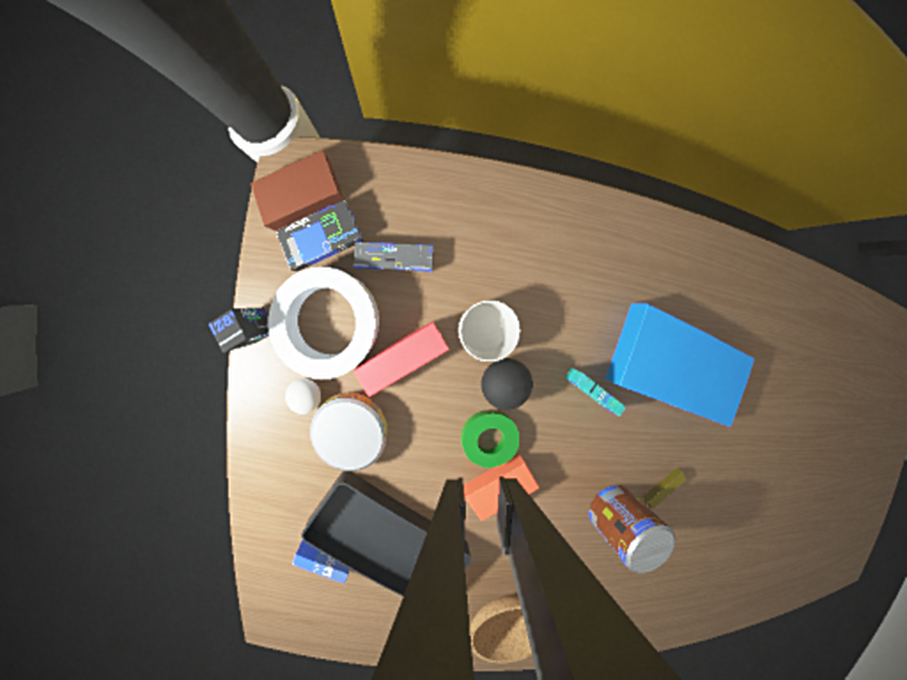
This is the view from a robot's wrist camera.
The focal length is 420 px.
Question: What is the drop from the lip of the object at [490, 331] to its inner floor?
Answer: Approx. 4cm

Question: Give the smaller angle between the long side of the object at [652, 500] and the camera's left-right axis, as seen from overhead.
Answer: Approx. 35°

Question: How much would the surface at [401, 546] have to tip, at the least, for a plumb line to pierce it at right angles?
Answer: Approx. 0°

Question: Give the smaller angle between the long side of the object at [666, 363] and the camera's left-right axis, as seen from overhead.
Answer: Approx. 20°

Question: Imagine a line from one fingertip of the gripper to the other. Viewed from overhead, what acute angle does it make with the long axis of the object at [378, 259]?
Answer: Approx. 3°

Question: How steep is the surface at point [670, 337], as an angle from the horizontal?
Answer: Approx. 0°

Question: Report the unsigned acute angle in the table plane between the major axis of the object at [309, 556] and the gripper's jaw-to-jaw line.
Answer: Approx. 22°

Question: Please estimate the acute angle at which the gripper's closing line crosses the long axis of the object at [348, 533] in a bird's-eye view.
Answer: Approx. 36°

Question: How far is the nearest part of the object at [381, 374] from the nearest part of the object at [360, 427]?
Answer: Approx. 1cm

